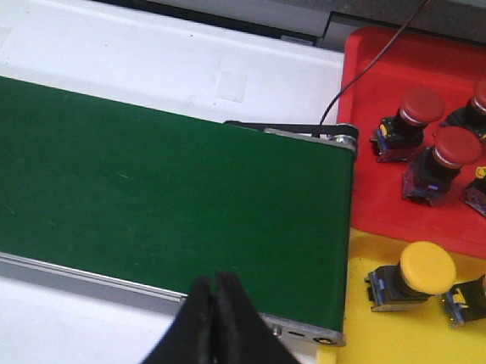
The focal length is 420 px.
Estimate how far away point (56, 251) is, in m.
0.294
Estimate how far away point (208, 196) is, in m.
0.322
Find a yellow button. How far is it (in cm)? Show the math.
Position in the image: (426, 267)
Endpoints: (400, 268), (455, 268)
Size in the image = 455 - 400 = 55 px
True size ≈ 3.8 cm
Depth = focal length * true size / size in the image = 420 * 3.8 / 55 = 29.0 cm
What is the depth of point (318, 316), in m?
0.282
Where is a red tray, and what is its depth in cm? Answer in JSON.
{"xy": [376, 204], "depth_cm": 39.9}
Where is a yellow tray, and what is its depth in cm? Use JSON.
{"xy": [384, 357], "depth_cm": 33.7}
